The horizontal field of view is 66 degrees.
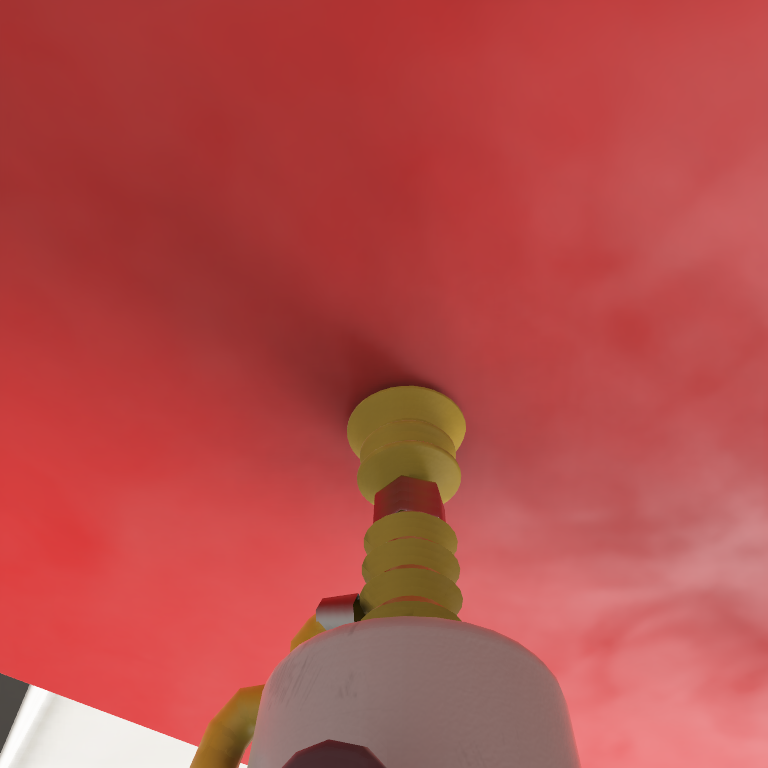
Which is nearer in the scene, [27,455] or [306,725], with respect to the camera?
[306,725]

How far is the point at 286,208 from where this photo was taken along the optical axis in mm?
103

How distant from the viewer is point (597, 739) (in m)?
0.17

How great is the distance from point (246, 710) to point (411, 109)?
0.304 feet

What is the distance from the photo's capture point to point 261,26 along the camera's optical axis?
0.09 m

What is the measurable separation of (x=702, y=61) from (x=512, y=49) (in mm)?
28

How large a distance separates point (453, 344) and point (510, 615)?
0.255 ft

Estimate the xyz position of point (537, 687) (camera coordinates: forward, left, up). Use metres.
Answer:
(0.067, -0.017, -0.034)

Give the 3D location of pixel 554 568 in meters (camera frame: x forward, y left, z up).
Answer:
(0.141, -0.041, -0.044)

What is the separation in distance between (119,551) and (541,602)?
10.6 centimetres

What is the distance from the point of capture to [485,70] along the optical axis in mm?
91

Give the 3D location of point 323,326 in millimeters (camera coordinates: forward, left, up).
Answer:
(114, 12, 11)

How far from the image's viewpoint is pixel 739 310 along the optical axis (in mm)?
106

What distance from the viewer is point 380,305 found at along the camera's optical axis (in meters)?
0.11

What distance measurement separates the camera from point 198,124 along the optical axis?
9.7cm

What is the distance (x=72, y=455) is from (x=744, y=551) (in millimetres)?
154

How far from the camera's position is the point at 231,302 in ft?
0.37

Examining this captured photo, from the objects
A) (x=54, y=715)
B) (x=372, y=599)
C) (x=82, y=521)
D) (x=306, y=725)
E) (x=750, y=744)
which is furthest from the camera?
(x=54, y=715)

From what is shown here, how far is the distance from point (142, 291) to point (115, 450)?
0.04 meters

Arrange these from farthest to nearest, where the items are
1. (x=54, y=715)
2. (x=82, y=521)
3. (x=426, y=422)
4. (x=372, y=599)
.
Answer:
1. (x=54, y=715)
2. (x=82, y=521)
3. (x=426, y=422)
4. (x=372, y=599)

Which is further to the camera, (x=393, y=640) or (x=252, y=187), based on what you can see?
(x=252, y=187)

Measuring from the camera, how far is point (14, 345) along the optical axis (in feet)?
0.40

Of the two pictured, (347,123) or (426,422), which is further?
(426,422)
